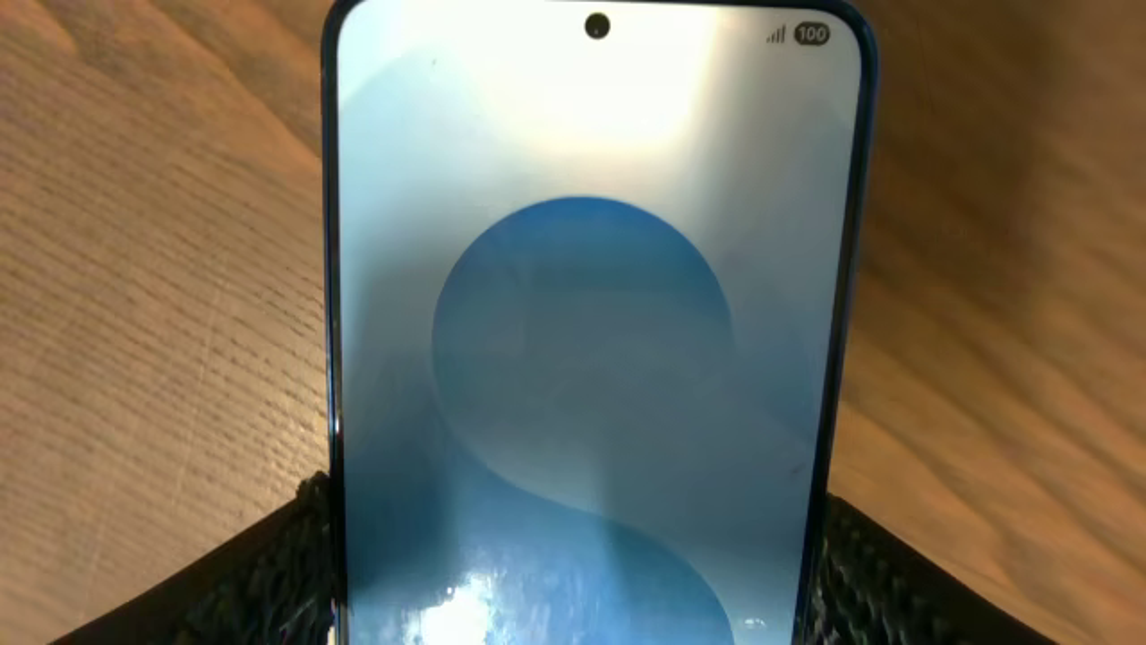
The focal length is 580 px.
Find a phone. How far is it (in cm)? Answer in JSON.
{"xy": [595, 160], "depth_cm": 7.8}
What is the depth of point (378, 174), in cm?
7.8
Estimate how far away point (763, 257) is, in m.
0.080
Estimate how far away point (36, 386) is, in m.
0.135
